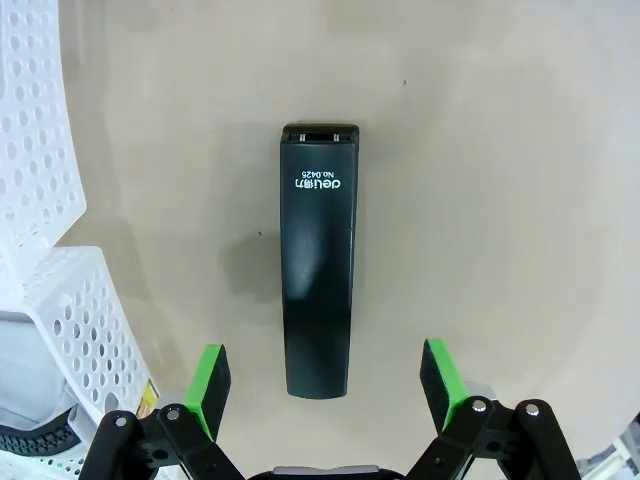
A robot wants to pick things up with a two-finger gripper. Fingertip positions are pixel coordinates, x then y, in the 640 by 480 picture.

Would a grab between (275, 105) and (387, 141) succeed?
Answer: No

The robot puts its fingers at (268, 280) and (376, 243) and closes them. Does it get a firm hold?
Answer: Yes

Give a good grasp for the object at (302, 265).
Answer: [[263, 253], [375, 256]]

